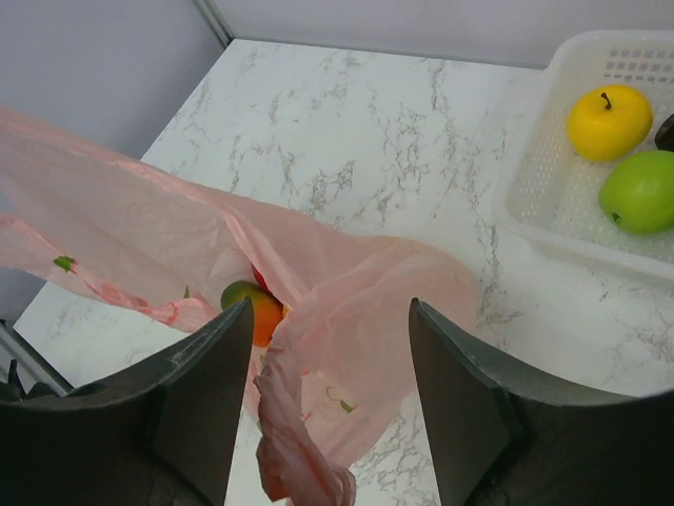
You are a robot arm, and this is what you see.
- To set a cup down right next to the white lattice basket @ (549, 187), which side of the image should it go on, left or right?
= right
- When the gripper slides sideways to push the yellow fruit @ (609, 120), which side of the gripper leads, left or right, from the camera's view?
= right
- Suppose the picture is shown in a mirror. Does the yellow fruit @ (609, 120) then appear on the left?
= yes
